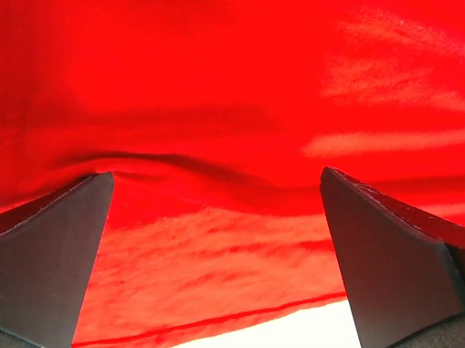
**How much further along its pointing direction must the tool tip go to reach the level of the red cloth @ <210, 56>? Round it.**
around 1 inch

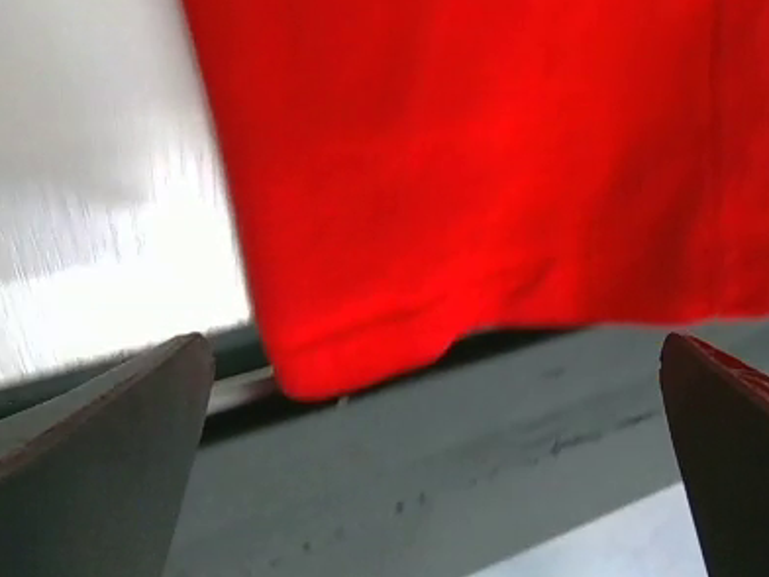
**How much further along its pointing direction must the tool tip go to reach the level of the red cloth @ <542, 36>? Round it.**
around 3 inches

